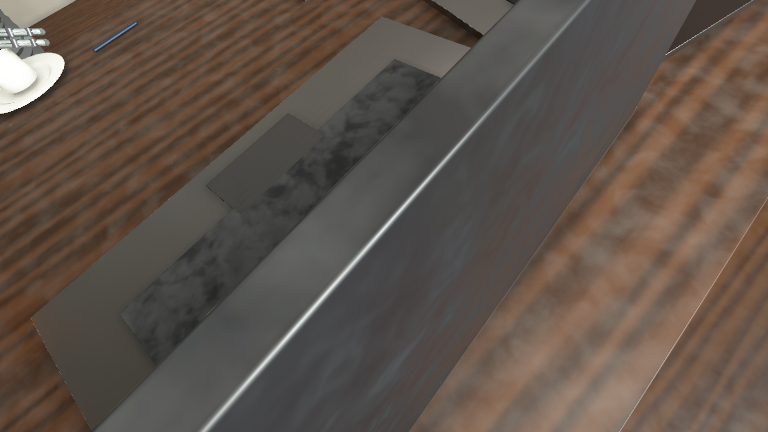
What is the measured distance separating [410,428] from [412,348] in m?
0.28

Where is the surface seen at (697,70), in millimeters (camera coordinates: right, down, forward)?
(536, -249, 631)

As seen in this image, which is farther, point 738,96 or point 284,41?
point 284,41

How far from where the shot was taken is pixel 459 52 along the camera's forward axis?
2.383ft

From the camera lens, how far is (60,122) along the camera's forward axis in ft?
2.81

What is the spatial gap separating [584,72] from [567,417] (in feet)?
1.30

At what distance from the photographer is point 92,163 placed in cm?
76.6

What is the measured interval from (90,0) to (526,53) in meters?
3.96

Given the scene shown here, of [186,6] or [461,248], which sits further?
[186,6]

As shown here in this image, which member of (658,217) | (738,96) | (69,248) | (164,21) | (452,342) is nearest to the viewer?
(452,342)

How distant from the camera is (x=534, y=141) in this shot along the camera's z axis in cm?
17.0

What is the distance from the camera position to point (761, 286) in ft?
3.66

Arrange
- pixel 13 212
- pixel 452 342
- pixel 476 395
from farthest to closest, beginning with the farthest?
pixel 13 212
pixel 476 395
pixel 452 342

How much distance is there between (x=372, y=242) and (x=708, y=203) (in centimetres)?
61.7

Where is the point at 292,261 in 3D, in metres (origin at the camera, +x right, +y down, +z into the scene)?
(-0.023, 0.012, 0.094)

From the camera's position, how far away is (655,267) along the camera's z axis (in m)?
0.48

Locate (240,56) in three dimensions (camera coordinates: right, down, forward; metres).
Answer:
(-0.340, -0.377, 0.873)

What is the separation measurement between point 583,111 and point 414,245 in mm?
177

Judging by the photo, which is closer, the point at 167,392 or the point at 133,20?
the point at 167,392

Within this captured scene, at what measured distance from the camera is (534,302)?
0.48 meters

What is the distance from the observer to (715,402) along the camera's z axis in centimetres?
99.3

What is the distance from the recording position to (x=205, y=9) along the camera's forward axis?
1.01m

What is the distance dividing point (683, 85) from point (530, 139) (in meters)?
0.66
